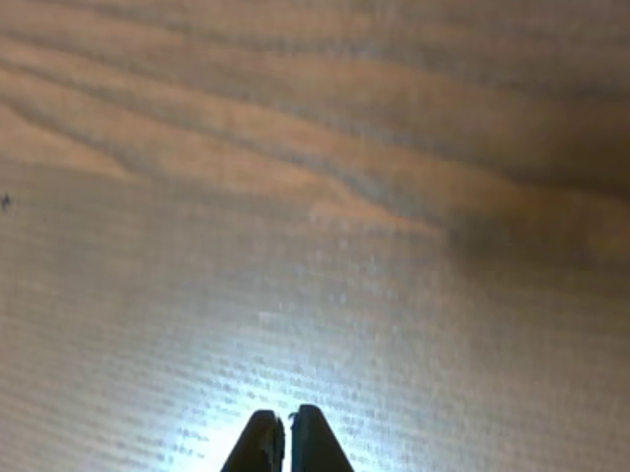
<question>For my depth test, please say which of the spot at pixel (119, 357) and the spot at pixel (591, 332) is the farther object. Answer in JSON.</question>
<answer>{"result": "spot at pixel (119, 357)"}</answer>
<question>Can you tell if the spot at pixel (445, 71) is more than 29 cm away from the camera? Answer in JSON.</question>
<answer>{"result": false}</answer>
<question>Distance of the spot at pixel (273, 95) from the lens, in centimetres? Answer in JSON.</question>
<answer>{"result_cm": 18.3}</answer>
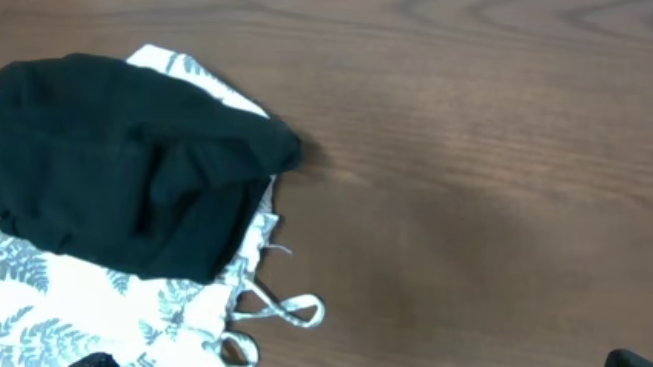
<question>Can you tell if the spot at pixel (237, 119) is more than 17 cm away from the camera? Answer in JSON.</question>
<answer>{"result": true}</answer>
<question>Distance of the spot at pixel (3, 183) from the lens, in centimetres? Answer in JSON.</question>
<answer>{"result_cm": 36.9}</answer>
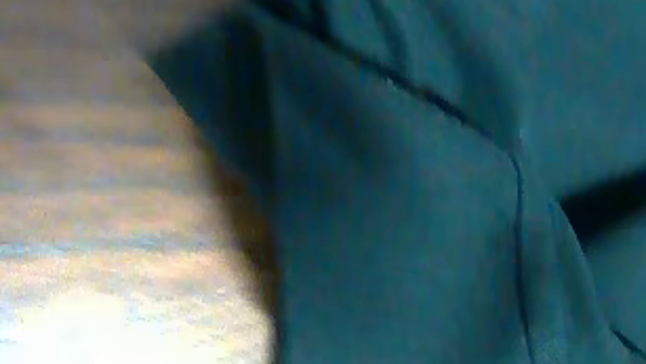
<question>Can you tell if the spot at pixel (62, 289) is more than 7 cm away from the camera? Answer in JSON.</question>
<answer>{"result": true}</answer>
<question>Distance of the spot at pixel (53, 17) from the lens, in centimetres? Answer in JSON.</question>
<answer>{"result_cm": 17.6}</answer>
